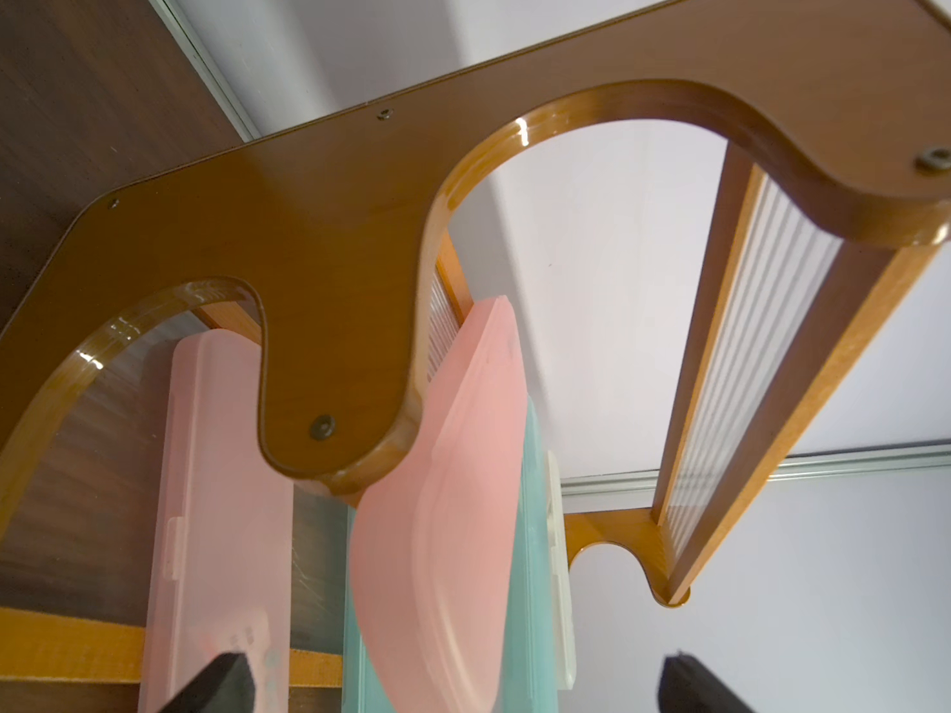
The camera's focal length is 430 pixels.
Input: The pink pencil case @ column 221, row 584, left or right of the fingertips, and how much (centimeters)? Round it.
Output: left: 12 cm
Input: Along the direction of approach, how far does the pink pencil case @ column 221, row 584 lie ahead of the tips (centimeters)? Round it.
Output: 9 cm
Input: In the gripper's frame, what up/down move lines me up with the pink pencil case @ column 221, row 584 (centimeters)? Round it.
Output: down: 7 cm
